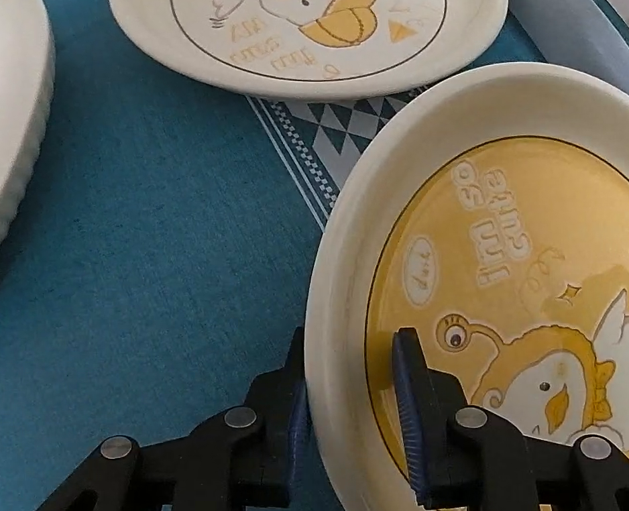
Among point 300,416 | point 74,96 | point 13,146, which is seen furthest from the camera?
point 74,96

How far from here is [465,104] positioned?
0.111 m

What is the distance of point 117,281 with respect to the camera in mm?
128

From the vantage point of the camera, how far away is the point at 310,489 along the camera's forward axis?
0.393ft

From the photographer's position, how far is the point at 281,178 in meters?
0.142

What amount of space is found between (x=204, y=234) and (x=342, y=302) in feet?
0.200

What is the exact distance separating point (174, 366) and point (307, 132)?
95 mm

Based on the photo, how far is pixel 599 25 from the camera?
13.4 cm

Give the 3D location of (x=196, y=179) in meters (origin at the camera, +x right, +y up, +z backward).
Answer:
(-0.042, 0.027, -0.139)

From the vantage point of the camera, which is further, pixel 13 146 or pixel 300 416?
pixel 13 146

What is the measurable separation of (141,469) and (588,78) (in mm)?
165

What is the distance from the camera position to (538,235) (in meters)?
0.126

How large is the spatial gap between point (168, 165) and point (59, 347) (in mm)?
76

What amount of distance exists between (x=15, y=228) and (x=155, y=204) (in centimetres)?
6.2

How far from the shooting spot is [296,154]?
5.68 inches

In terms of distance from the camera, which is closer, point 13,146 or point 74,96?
point 13,146

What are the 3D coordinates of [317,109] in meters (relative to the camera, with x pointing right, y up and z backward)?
(0.001, 0.055, -0.149)

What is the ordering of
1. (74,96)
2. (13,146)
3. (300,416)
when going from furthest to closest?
(74,96) → (13,146) → (300,416)

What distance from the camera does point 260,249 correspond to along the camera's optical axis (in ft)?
0.446

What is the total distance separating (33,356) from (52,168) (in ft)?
0.232

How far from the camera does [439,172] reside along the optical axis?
12.9cm

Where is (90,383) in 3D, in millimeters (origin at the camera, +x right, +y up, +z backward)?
(-78, -43, -120)

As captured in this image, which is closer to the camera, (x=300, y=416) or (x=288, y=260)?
(x=300, y=416)
